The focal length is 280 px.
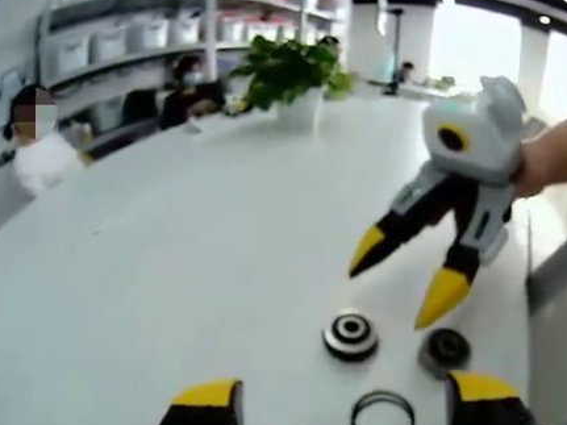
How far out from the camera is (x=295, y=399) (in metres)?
0.17

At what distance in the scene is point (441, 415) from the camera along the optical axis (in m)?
0.13

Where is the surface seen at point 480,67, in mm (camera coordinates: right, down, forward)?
(3306, -2807, 3615)

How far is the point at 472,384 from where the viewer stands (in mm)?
72

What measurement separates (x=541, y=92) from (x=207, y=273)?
575.8 centimetres

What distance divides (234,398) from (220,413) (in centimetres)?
1.2

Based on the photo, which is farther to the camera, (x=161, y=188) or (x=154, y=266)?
(x=161, y=188)

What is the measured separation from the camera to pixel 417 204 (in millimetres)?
217

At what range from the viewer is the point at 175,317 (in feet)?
0.80

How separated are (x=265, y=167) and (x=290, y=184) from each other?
0.349ft

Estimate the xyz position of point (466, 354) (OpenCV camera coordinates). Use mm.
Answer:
(131, 103, 152)

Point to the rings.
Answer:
[383,421]

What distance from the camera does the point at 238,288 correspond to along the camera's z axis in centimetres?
27.0

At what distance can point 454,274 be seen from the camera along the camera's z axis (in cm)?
16.1

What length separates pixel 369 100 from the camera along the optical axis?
1.46m

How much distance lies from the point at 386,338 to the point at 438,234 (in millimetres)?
183

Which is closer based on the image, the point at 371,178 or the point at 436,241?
the point at 436,241

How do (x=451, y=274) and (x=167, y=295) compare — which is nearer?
(x=451, y=274)
